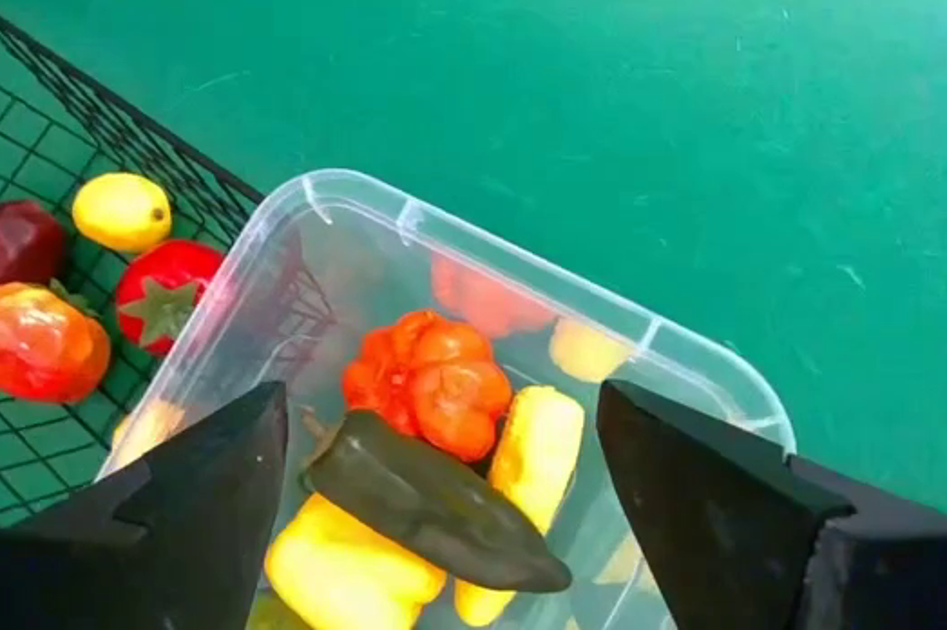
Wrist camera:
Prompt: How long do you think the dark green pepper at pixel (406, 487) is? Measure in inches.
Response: ~4.3 in

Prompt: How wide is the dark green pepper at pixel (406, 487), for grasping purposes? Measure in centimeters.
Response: ~3.7 cm

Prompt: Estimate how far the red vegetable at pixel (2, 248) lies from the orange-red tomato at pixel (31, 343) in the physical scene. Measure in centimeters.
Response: ~8.2 cm

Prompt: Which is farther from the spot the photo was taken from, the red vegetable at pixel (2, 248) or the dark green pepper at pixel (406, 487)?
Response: the red vegetable

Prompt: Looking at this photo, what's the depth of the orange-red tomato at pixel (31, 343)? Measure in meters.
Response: ~0.311 m

